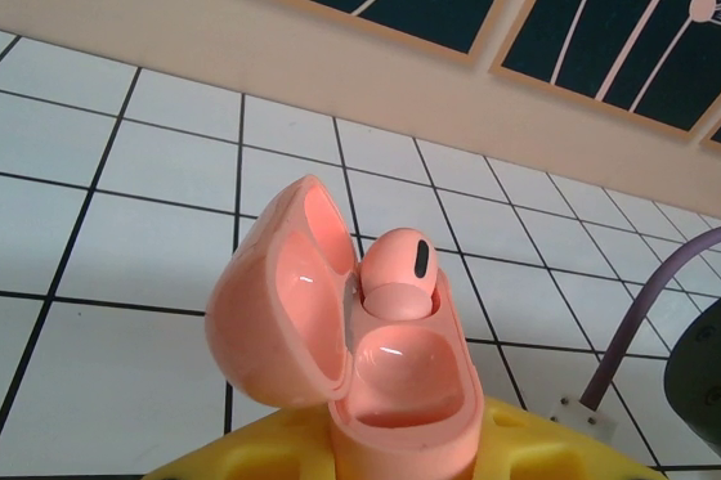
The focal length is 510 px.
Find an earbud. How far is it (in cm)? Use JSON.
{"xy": [399, 268], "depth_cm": 9.2}
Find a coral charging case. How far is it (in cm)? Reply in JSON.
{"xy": [294, 339], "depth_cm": 6.2}
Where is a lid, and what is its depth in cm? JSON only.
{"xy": [280, 304], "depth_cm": 6.2}
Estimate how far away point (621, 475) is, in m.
0.06
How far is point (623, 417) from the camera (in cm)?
38.4
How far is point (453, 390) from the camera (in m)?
0.07
